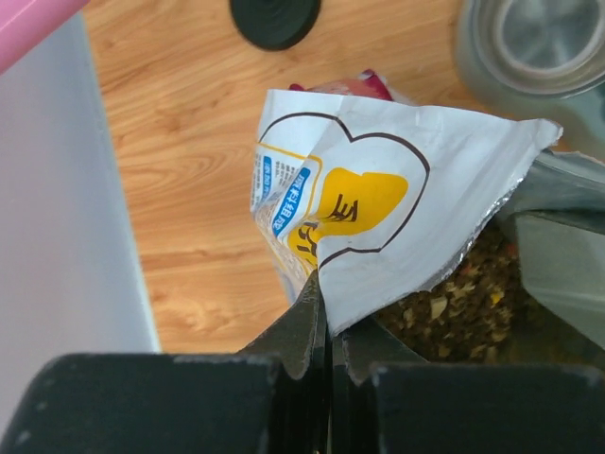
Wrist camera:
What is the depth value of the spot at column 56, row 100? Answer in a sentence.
The photo places the spot at column 56, row 100 at a depth of 583 mm.
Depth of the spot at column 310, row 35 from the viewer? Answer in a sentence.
Looking through the camera, the spot at column 310, row 35 is about 448 mm away.
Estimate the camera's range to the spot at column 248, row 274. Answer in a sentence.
The estimated depth of the spot at column 248, row 274 from the camera is 525 mm.
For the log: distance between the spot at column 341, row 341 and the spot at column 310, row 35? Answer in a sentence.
Measured in 3D, the distance from the spot at column 341, row 341 to the spot at column 310, row 35 is 429 mm.
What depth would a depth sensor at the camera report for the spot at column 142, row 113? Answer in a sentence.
Seen from the camera, the spot at column 142, row 113 lies at a depth of 556 mm.
